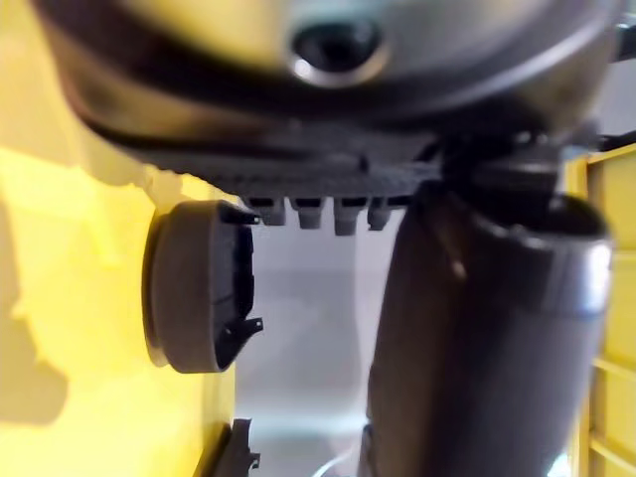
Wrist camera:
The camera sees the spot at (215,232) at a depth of 204 millimeters.
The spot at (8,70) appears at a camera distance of 101 millimeters.
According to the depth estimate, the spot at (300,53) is 43 millimeters from the camera.
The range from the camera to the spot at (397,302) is 66 millimeters.
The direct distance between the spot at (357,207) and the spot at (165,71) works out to 87 millimeters.
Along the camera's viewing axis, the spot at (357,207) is 124 millimeters out.
